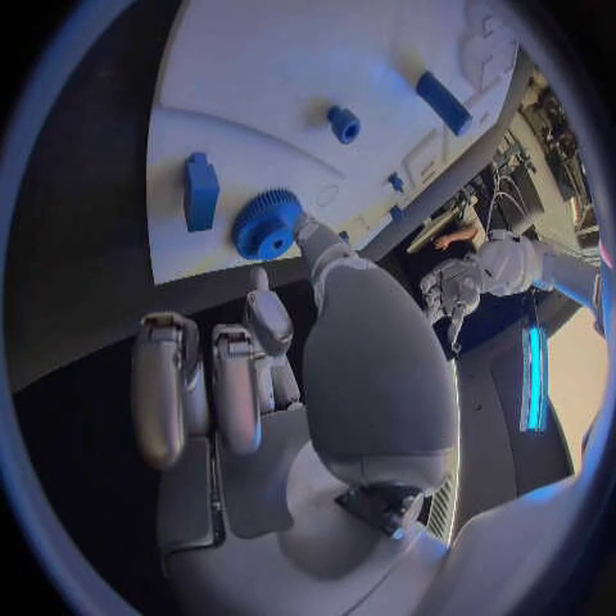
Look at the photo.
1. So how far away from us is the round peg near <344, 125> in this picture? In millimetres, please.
Approximately 62 mm.
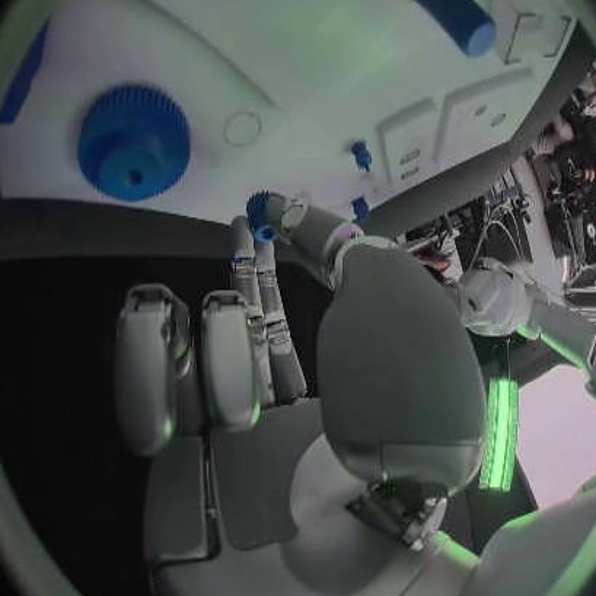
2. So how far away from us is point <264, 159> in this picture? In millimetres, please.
Approximately 128 mm.
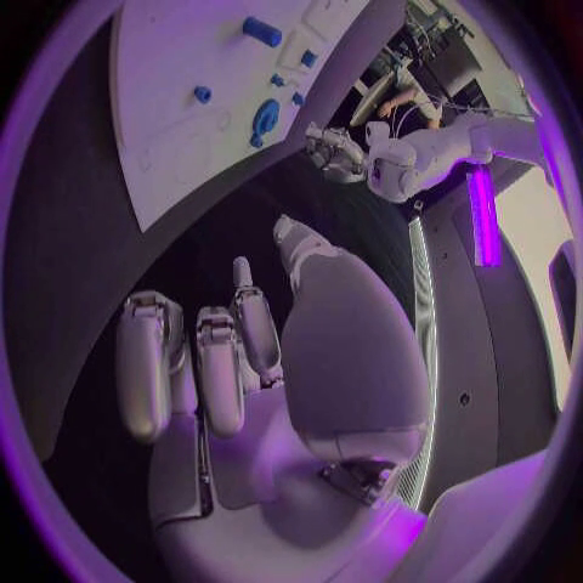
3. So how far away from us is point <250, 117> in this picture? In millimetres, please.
Approximately 203 mm.
